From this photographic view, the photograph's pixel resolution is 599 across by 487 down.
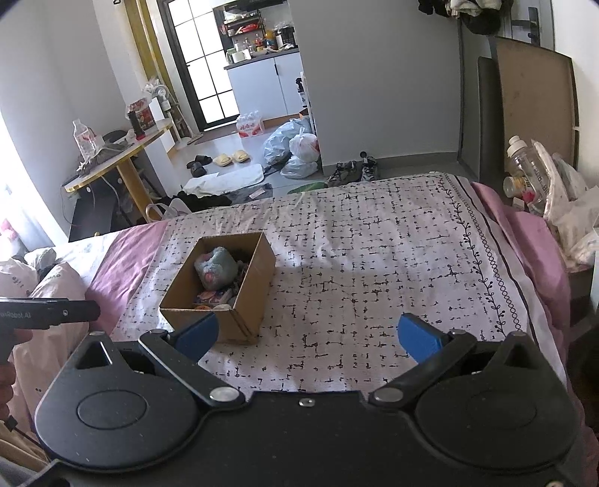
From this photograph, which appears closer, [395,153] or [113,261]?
[113,261]

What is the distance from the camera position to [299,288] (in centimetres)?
53.2

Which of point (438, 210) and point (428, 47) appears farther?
point (428, 47)

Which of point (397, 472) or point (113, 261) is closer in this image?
point (397, 472)

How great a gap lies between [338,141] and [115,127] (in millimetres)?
1457

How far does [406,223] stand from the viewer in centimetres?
59.6

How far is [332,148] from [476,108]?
90.4cm

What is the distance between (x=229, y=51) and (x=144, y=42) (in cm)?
113.2

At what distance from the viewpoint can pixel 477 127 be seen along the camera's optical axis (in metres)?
1.25

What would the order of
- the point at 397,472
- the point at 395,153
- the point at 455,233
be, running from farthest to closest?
1. the point at 395,153
2. the point at 455,233
3. the point at 397,472

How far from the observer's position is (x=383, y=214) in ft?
2.08

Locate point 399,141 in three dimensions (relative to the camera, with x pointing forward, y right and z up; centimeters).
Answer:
(155.7, 56.3, 65.3)

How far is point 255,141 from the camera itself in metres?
2.41

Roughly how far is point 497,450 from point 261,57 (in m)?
2.83

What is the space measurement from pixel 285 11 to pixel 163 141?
6.294 ft

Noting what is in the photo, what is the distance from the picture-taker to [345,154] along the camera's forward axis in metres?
1.64

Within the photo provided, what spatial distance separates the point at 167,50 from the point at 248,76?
1.26 meters

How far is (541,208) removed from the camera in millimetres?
521

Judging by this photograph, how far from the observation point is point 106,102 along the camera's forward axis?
1.26m

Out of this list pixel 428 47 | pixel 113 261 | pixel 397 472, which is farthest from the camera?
pixel 428 47

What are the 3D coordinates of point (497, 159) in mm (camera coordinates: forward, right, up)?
(627, 538, 250)

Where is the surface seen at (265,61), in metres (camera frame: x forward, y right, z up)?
(2.186, -0.388, 1.756)

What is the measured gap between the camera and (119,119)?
1354 millimetres
